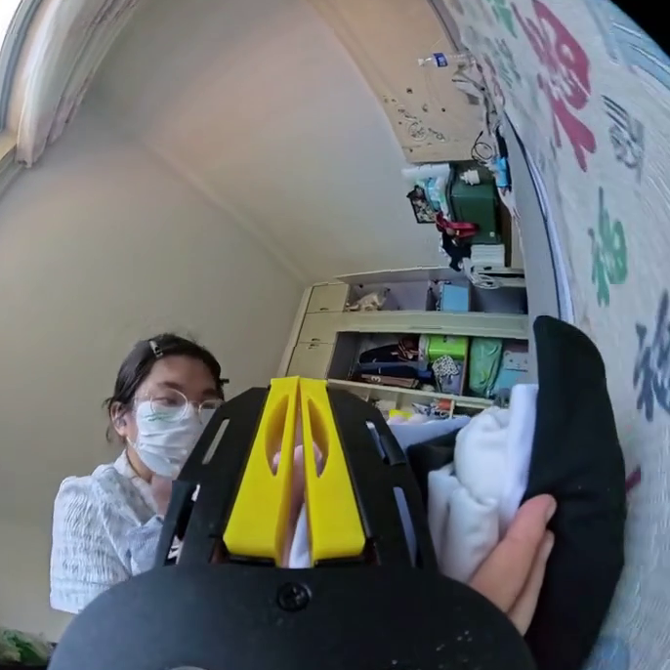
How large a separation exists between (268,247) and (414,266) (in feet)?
5.92

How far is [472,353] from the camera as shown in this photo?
8.721 feet

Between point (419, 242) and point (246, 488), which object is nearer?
point (246, 488)

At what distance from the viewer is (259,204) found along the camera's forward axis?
2.79 metres

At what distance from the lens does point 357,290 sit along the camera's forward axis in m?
3.80

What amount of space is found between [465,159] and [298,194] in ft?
5.14

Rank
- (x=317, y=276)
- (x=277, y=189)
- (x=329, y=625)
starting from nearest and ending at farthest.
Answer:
1. (x=329, y=625)
2. (x=277, y=189)
3. (x=317, y=276)

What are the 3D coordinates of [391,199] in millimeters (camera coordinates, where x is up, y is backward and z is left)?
(1251, -2424, -532)

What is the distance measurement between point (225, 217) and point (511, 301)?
3.27 m

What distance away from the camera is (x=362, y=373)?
3.22m

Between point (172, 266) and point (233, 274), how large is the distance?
2.501 ft

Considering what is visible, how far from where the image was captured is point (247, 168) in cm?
237.2

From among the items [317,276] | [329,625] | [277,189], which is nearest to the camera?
[329,625]

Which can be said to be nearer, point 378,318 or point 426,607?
point 426,607

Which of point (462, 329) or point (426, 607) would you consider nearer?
point (426, 607)

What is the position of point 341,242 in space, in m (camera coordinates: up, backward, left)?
(1.052, -3.109, -0.085)

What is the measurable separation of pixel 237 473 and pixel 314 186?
2.81m

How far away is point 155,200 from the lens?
220.8 centimetres

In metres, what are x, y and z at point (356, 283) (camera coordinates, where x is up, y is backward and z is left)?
(0.695, -3.750, -0.299)

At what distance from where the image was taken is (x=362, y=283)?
3735 mm

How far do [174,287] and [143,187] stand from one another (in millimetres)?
1073

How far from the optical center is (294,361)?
145.94 inches

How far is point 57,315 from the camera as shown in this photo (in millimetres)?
1498
